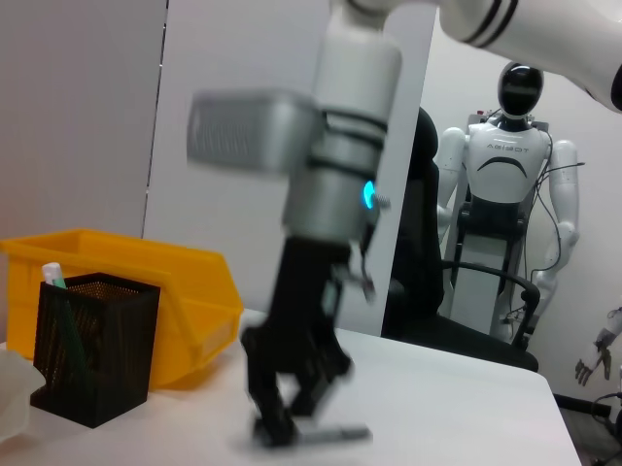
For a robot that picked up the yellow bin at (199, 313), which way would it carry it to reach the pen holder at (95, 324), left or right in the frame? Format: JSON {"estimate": "left"}
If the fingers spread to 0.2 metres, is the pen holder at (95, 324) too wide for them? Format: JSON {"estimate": false}
